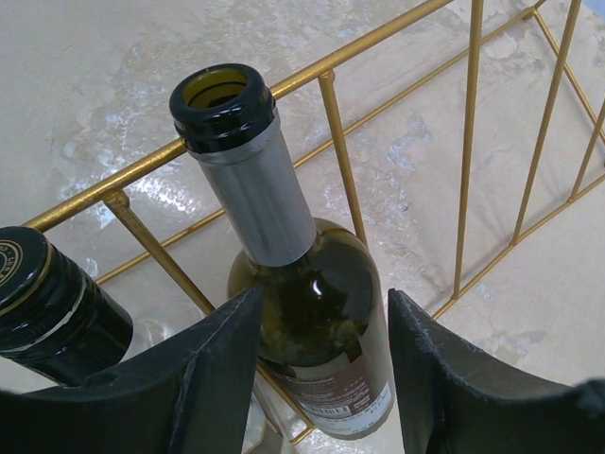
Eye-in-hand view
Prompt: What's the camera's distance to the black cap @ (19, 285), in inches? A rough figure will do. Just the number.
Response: 4

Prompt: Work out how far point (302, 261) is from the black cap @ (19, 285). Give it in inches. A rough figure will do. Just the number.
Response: 3

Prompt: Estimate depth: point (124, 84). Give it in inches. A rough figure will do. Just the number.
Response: 13

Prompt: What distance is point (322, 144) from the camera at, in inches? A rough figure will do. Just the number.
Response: 14

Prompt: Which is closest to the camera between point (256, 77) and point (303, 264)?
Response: point (256, 77)

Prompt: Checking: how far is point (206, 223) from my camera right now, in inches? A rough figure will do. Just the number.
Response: 13

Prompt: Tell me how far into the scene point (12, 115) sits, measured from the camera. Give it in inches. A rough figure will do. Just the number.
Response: 13

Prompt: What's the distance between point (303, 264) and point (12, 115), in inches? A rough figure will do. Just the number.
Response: 11

